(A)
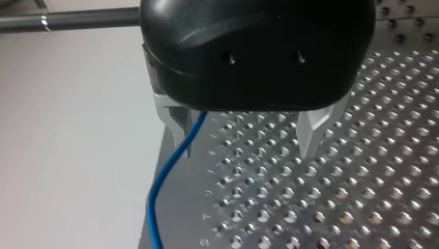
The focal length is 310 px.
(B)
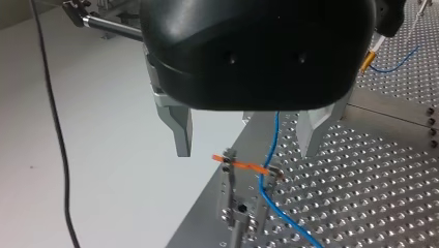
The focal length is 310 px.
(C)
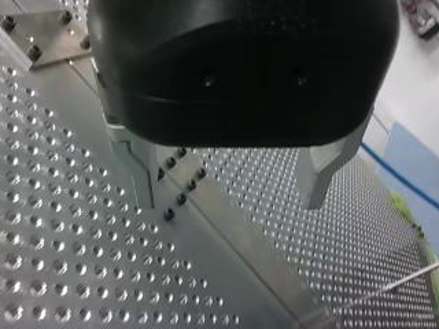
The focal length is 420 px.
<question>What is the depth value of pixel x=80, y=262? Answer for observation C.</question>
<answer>25.6 centimeters</answer>
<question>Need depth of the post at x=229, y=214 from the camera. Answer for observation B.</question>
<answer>20.2 centimeters</answer>
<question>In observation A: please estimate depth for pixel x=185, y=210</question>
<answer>24.8 centimeters</answer>
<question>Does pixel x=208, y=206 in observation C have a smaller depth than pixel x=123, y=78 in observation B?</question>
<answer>yes</answer>
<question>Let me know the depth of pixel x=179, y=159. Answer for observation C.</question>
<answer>41.5 centimeters</answer>
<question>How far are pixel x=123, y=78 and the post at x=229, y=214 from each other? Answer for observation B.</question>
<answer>174.3 centimeters</answer>
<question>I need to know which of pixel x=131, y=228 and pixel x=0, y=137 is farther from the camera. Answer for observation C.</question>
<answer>pixel x=131, y=228</answer>
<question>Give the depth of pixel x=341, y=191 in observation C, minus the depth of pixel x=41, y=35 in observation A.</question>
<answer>27.1 centimeters</answer>
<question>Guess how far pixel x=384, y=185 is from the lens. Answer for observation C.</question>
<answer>108.0 centimeters</answer>
